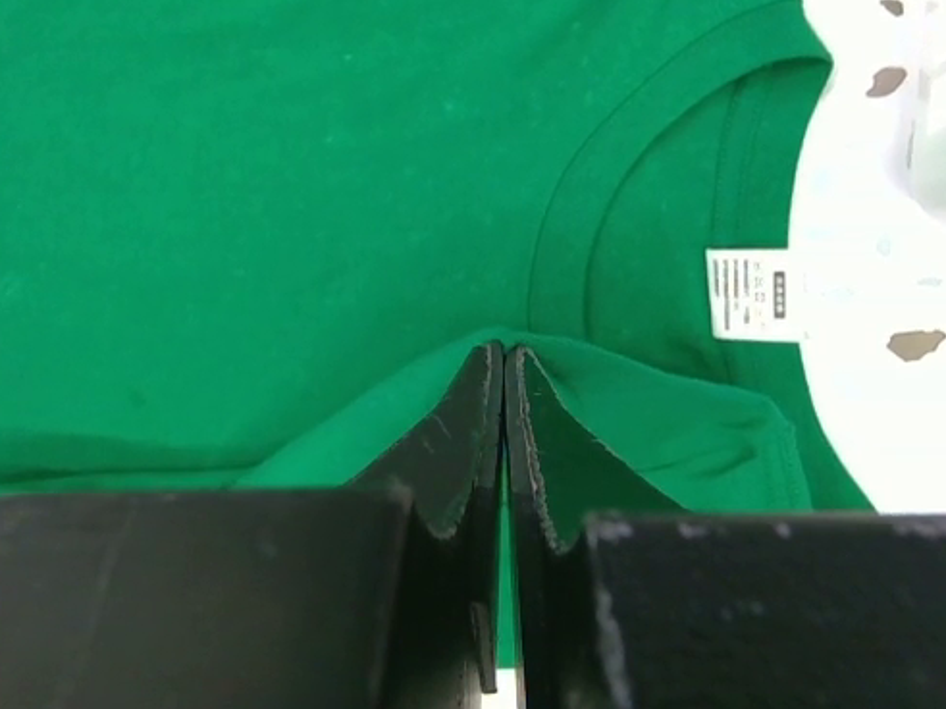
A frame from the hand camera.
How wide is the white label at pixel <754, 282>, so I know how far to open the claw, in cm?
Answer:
roughly 3.1 centimetres
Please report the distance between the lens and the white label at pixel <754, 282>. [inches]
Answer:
10.3 inches.
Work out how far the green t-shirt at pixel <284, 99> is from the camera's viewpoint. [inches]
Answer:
Close to 11.0 inches.
